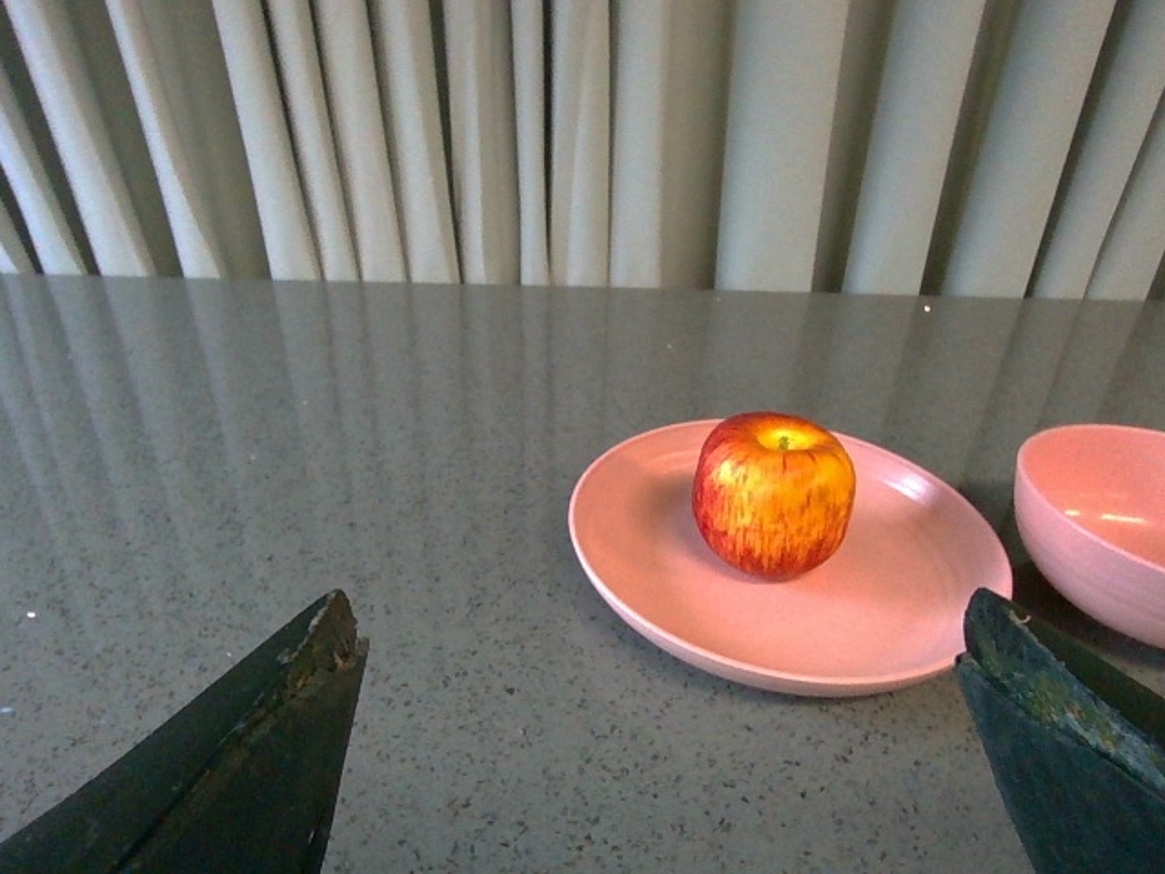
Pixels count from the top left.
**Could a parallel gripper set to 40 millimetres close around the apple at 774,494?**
no

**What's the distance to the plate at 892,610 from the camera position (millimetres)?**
316 millimetres

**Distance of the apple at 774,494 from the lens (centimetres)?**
30 centimetres

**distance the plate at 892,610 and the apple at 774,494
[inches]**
3 inches

